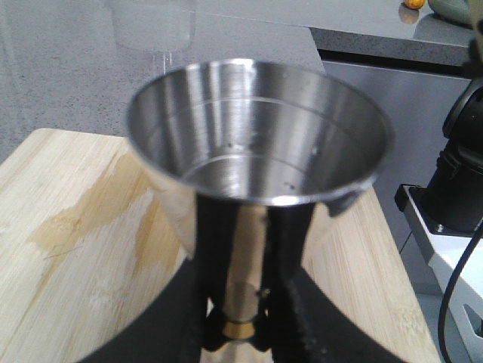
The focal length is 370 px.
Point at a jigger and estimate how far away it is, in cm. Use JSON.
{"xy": [252, 149], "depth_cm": 11.6}
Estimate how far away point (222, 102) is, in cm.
10.6
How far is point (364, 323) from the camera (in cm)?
19.9
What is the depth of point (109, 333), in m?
0.178
